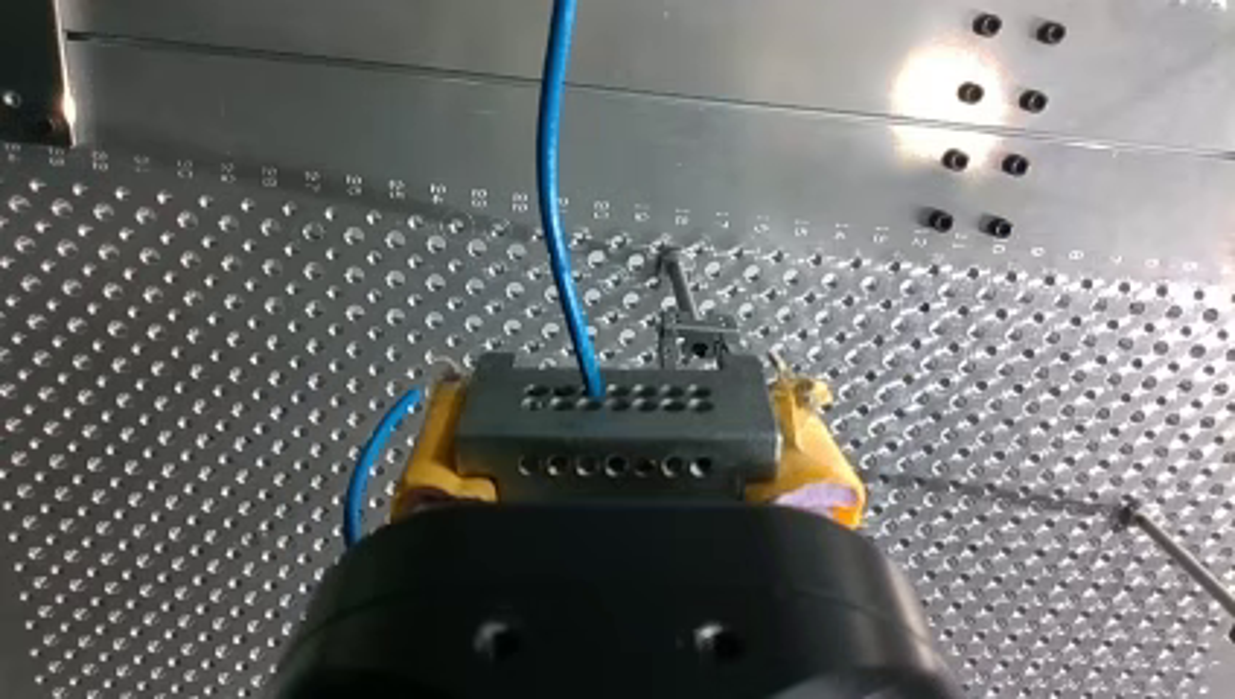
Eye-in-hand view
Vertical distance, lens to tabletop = 0.43 m
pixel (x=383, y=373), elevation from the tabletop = 0.00 m
